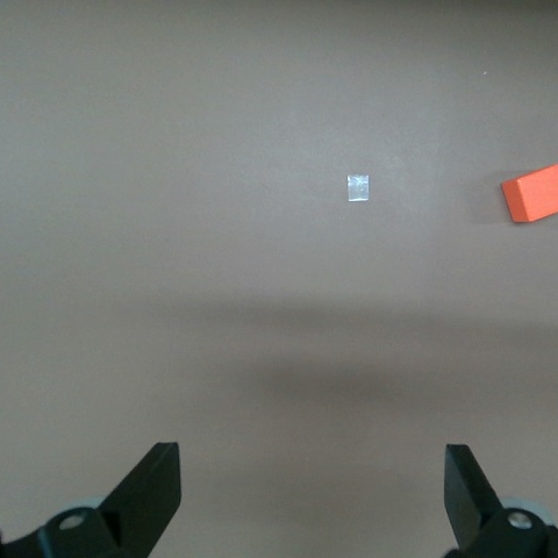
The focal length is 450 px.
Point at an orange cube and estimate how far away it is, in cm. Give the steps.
Position in the image: (536, 194)
Edges: (530, 174), (544, 217)
Size in the image = √((544 − 530)² + (217 − 174)²) = 45 px
Actual size ≈ 4.9 cm
Depth = focal length × actual size ÷ size in the image = 450 × 4.9 ÷ 45 = 49.0 cm
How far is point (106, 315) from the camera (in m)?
0.55
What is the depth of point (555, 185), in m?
0.48
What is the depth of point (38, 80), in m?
0.51
